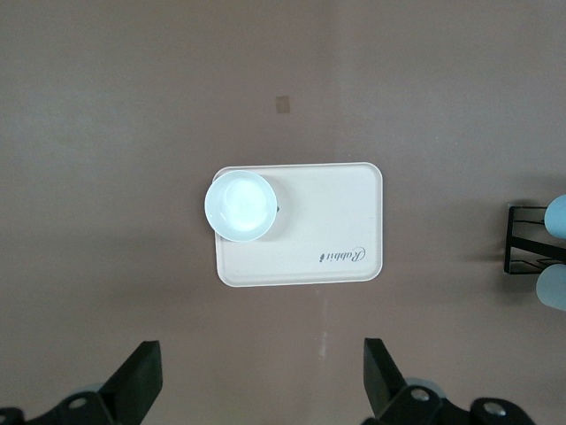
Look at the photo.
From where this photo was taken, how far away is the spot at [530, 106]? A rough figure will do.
24 in.
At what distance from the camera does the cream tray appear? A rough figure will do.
25 in.
